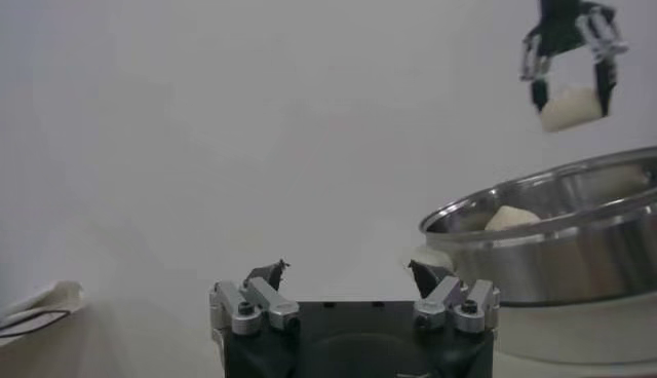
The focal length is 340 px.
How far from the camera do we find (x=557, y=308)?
0.29 m

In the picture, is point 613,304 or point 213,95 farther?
point 213,95

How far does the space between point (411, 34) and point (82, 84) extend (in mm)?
651

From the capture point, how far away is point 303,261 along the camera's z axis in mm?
688

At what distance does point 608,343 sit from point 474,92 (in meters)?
0.53

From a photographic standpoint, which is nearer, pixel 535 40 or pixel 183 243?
pixel 535 40

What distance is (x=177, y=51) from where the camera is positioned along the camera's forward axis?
2.144 feet

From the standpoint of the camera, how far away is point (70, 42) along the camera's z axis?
25.30 inches

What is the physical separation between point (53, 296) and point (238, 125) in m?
0.47

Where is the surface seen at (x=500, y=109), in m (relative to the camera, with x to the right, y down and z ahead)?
(0.350, -0.166, 0.690)

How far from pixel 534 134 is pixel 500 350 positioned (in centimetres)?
51.7

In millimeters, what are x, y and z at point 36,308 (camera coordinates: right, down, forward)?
(-533, 214, 606)

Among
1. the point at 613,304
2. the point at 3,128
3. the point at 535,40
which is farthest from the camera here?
the point at 3,128

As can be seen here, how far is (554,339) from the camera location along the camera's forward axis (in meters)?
0.29

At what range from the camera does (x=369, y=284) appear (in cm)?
69.8

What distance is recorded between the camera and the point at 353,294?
27.52 inches

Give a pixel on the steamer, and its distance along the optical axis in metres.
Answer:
(554, 241), 0.279 metres

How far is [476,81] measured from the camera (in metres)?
0.69
